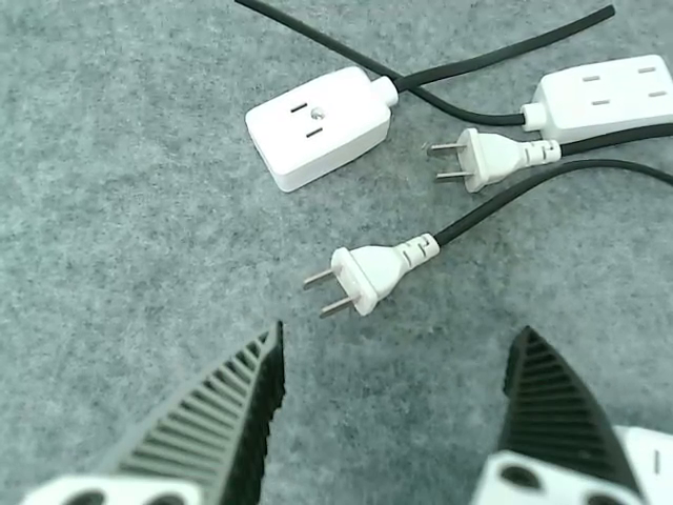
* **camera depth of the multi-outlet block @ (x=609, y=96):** 168 mm
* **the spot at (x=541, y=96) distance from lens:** 174 mm
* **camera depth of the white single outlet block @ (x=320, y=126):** 155 mm
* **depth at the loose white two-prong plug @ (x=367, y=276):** 148 mm
